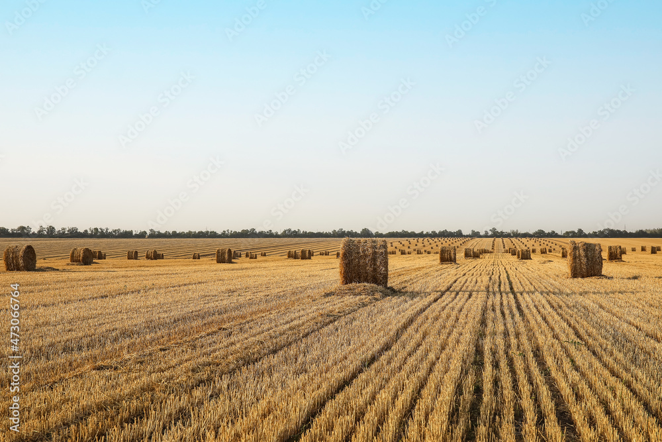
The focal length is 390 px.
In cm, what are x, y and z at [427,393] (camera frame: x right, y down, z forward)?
(116, 207, 467)

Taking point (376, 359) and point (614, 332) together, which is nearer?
point (376, 359)

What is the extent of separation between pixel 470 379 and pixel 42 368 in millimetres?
5932

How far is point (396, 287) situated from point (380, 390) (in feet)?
36.4

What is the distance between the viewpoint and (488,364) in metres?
5.86

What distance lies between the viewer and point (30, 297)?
11.5 metres

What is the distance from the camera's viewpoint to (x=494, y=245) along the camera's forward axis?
262ft

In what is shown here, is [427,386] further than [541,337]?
No

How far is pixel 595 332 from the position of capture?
307 inches

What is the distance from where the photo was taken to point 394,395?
464cm

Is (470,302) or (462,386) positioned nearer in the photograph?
(462,386)

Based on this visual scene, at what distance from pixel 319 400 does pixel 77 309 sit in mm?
8282

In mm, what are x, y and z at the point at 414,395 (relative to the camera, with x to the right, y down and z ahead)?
(1002, 2092, 4641)

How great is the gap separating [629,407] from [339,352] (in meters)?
3.77

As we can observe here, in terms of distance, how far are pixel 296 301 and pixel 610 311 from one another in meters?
8.49

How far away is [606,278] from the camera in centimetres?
1839

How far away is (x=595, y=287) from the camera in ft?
49.5

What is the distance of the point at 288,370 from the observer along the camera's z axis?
18.1ft

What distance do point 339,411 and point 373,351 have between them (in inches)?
88.8

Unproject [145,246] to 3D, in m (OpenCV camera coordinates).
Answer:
(-32.20, 4.36, 67.25)

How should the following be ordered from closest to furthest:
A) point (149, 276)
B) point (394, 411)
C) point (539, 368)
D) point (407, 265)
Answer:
1. point (394, 411)
2. point (539, 368)
3. point (149, 276)
4. point (407, 265)

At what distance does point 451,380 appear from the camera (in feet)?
16.5

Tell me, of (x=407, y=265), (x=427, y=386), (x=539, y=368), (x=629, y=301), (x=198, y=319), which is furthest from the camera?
(x=407, y=265)
